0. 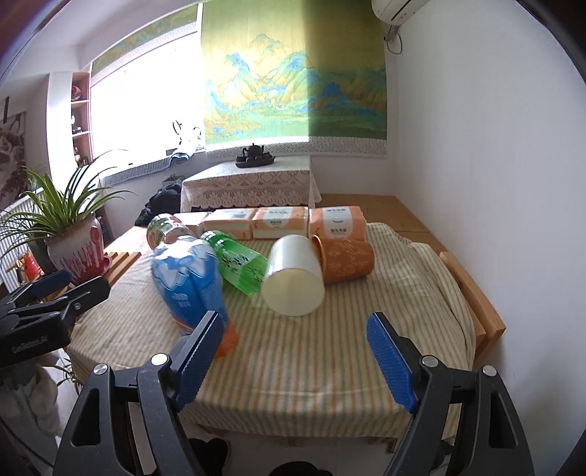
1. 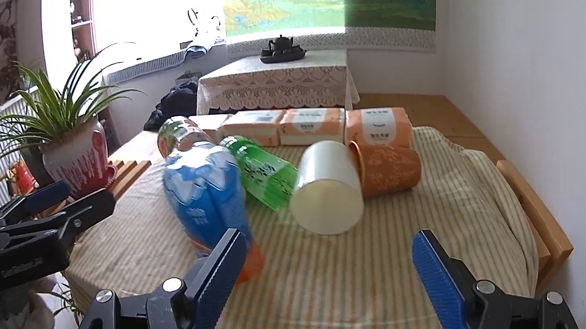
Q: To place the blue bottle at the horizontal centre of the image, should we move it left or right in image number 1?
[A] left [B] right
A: [B] right
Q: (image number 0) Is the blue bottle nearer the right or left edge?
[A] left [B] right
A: [A] left
